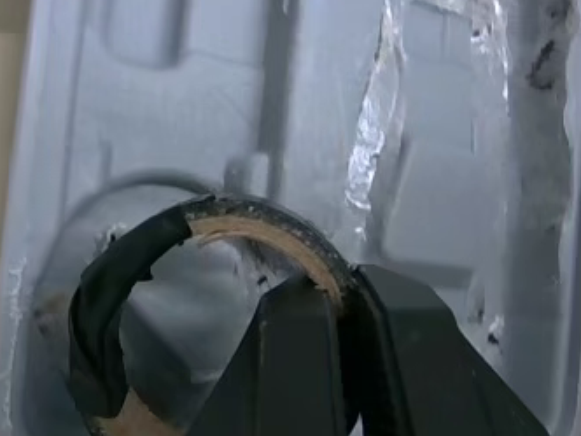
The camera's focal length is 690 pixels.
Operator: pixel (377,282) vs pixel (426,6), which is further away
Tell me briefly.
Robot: Pixel (426,6).
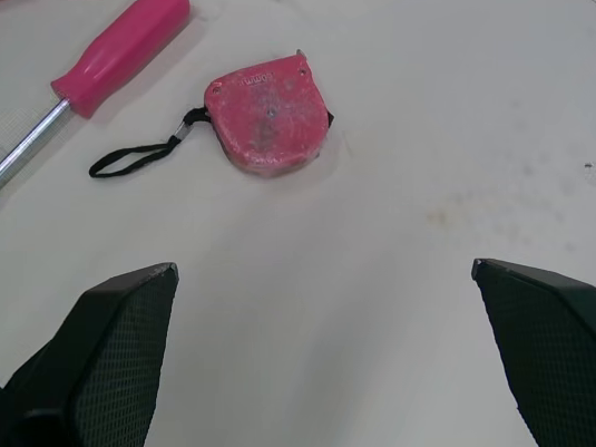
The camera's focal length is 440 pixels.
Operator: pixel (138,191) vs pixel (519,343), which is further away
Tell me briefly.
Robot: Pixel (138,191).
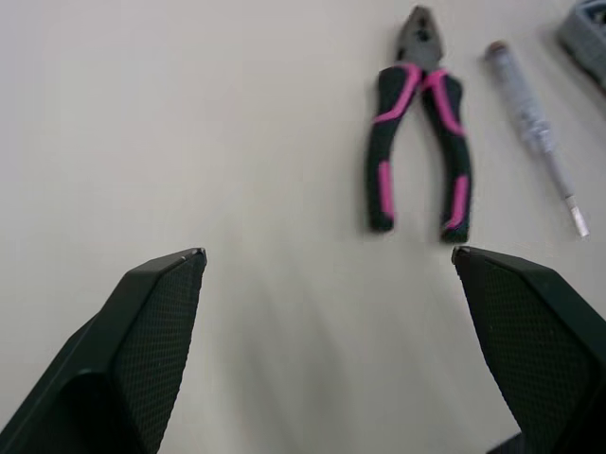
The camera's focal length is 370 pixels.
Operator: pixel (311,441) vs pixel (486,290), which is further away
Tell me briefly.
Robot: Pixel (311,441).
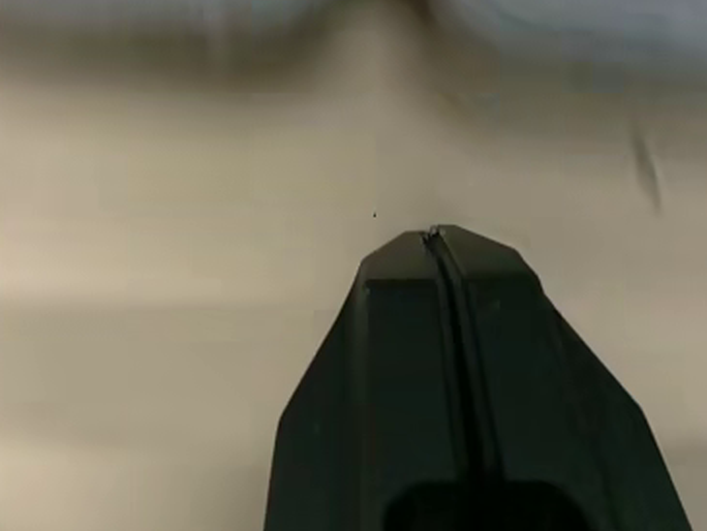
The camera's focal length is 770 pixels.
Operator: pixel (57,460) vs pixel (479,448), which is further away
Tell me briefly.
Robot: Pixel (57,460).
